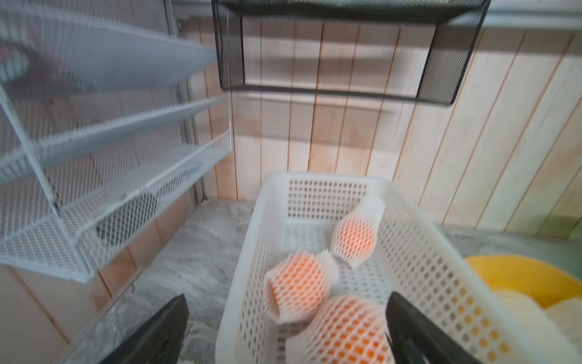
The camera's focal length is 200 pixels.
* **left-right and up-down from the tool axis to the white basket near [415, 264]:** Right: 17.5 cm, down: 12.4 cm.
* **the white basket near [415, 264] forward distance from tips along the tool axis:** 13.8 cm.
